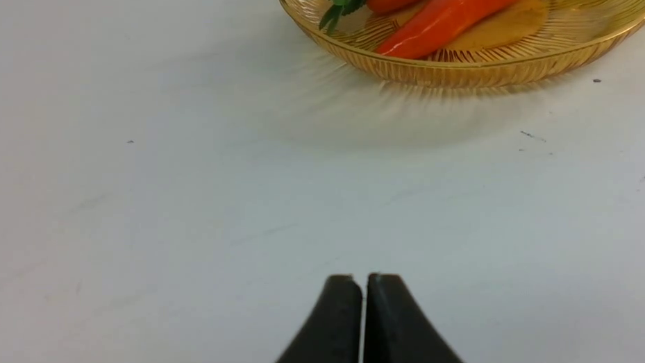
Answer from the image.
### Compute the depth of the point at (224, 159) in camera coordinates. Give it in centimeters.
35.4 cm

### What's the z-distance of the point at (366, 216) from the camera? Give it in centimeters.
30.8 cm

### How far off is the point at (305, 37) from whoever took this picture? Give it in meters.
0.441 m

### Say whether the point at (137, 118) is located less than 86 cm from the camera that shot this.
Yes

